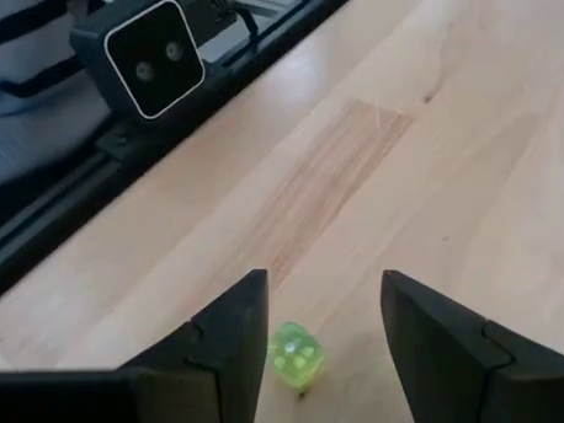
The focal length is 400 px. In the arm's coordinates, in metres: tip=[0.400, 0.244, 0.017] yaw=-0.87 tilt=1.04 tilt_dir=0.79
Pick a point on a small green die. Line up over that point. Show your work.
Small green die: pixel (294, 357)
Where the gripper would land: (338, 330)
Offset right in the picture ≈ -0.014 m
Offset up in the picture ≈ -0.010 m
Picture right, in the arm's axes = (cos(yaw), sin(yaw)) = (cos(-0.87), sin(-0.87)) = (0.645, -0.764)
Picture up, in the arm's axes = (-sin(yaw), cos(yaw)) = (0.764, 0.645)
Move = offset right × picture right + offset up × picture up = -0.014 × (0.645, -0.764) + (-0.010) × (0.764, 0.645) = (-0.017, 0.004) m
New position = tip + move = (0.400, 0.244) + (-0.017, 0.004) = (0.383, 0.248) m
Distance to move = √((-0.017)² + 0.004²) = 0.017 m
Lined up already (within 0.02 m)? 0.017 < 0.02, so yes
